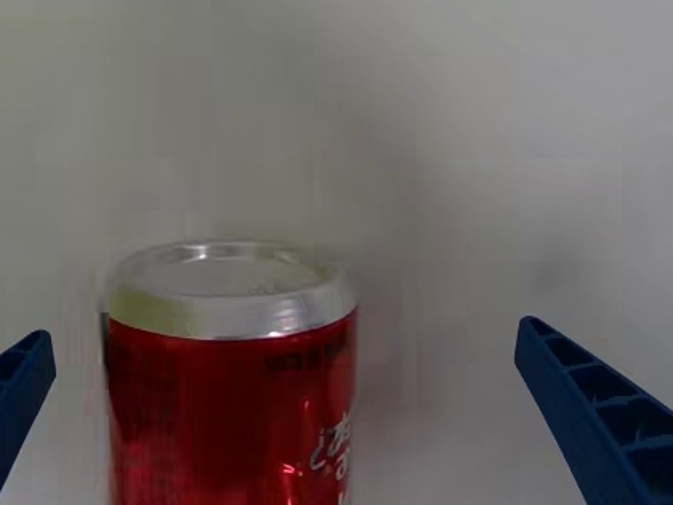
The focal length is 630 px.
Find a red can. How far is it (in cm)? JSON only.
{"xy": [233, 465], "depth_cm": 10.8}
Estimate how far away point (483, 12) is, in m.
0.146
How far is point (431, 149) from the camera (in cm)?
15.0
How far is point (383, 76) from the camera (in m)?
0.149
